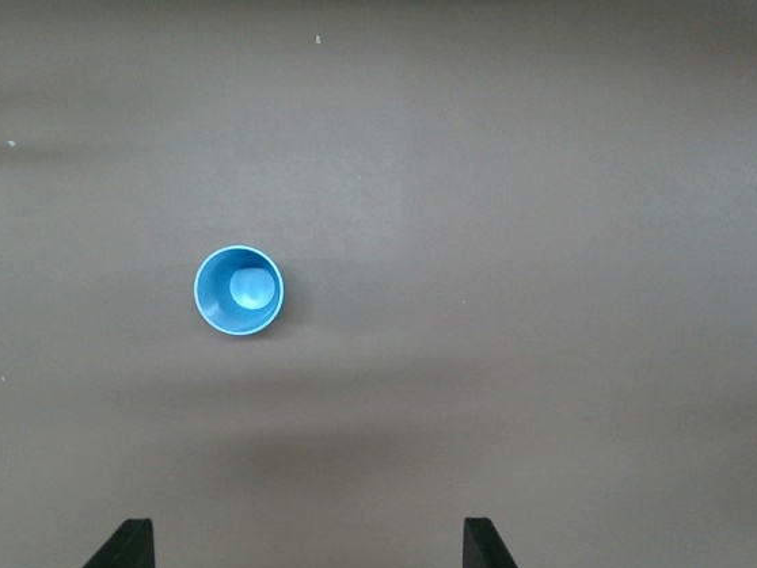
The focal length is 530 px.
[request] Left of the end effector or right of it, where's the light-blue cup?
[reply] left
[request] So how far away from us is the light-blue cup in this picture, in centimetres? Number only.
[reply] 55.2
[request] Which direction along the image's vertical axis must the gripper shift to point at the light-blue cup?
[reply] up
